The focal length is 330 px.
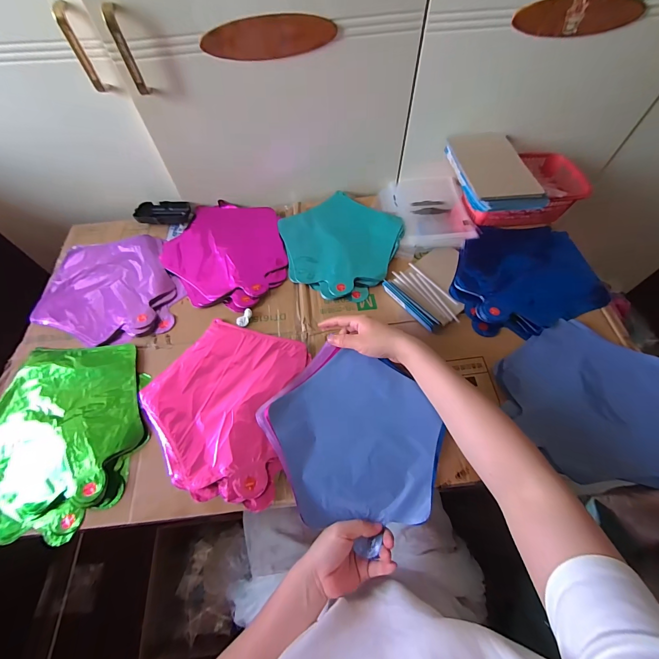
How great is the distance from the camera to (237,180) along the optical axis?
680 mm

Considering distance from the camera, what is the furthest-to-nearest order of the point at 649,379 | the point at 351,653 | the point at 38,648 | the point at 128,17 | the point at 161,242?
1. the point at 38,648
2. the point at 161,242
3. the point at 649,379
4. the point at 128,17
5. the point at 351,653

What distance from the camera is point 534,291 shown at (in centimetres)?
55.3

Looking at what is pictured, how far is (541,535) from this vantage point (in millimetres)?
307

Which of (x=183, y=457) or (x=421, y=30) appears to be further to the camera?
(x=421, y=30)

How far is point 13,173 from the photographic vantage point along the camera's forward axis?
787mm

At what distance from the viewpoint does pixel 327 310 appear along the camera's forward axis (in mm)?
564

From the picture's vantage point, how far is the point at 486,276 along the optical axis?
57.6 centimetres

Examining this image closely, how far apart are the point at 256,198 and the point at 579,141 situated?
2.382ft

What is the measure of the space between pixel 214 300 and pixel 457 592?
0.600 meters

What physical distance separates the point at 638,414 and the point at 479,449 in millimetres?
299

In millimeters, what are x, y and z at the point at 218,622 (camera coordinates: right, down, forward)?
(-261, 687, 766)

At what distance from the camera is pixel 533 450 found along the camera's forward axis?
343mm

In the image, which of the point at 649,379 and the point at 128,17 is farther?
the point at 649,379

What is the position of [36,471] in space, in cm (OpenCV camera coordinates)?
(-39.4, 19.1, 44.0)

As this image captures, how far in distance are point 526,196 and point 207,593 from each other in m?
1.107

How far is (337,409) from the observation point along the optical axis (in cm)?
47.0

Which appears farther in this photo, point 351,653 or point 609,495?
point 609,495

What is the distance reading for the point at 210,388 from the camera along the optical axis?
0.493m

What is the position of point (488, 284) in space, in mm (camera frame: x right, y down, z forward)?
(275, -77, 564)

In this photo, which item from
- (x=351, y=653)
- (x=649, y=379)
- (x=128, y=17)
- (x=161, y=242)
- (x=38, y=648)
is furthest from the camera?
(x=38, y=648)

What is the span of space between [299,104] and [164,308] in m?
0.438

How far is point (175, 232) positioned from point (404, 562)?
72.7cm
